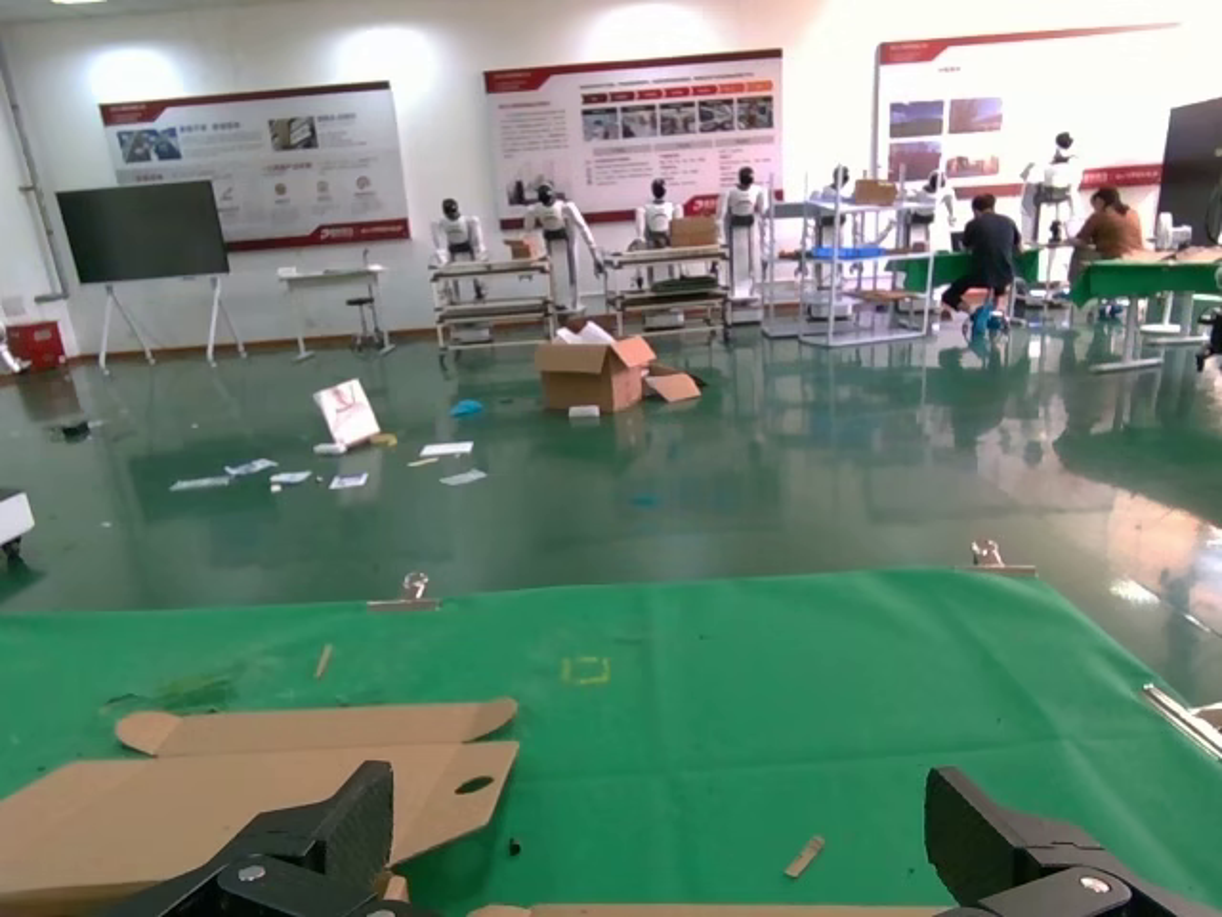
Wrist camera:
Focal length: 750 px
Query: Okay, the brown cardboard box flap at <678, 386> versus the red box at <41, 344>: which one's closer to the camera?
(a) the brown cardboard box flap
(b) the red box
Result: a
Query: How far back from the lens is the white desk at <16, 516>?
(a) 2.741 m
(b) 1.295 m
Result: a
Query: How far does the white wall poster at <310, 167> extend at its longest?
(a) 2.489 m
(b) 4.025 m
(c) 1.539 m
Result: a
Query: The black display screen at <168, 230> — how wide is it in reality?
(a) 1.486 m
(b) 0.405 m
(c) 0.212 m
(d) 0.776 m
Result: d
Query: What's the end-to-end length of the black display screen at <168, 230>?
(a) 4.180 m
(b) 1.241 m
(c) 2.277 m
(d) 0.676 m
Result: b
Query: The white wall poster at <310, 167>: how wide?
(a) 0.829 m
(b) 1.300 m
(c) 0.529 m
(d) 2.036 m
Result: b
